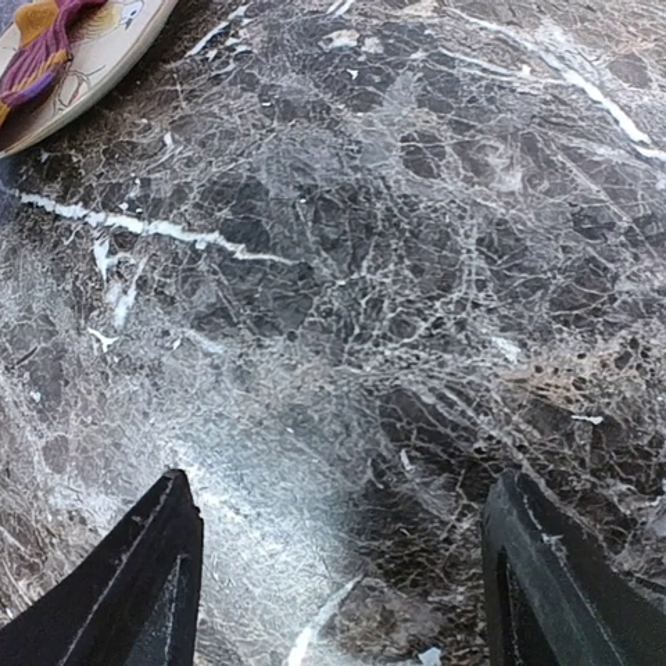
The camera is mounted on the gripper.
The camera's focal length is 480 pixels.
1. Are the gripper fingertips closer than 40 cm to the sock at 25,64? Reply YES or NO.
YES
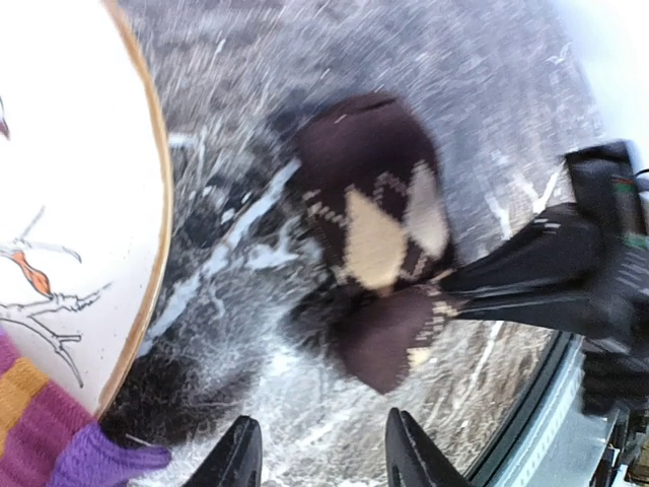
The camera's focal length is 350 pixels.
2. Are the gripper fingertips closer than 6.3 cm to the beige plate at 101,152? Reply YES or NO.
NO
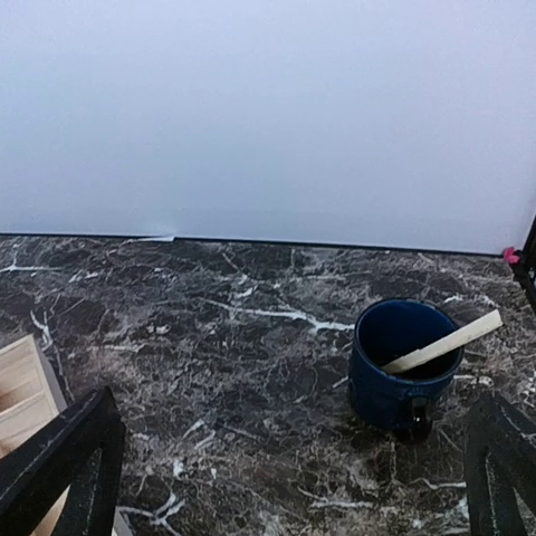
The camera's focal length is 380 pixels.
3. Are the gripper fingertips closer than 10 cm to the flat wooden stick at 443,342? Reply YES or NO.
NO
